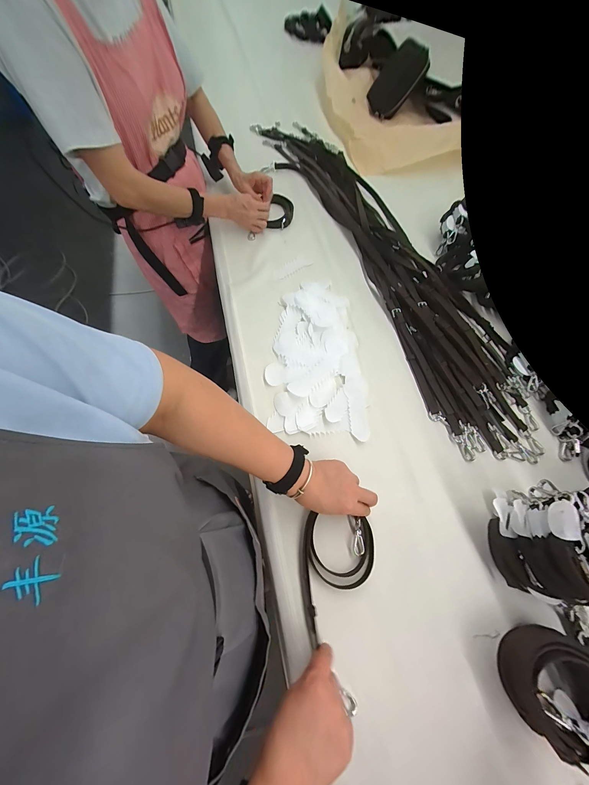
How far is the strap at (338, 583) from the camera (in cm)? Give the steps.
Edges: (366, 518), (348, 714)
True size ≈ 28.5 cm
Size in the image = √((366 - 348)² + (714 - 518)²) = 197 px
Focal length ≈ 280 px
Distance from the camera = focal length · true size / size in the image = 280 · 28.5 / 197 = 40.5 cm
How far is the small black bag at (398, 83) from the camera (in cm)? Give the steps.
Edges: (423, 45), (371, 113)
True size ≈ 28.2 cm
Size in the image = √((423 - 371)² + (113 - 45)²) = 86 px
Distance from the camera = focal length · true size / size in the image = 280 · 28.2 / 86 = 91.8 cm
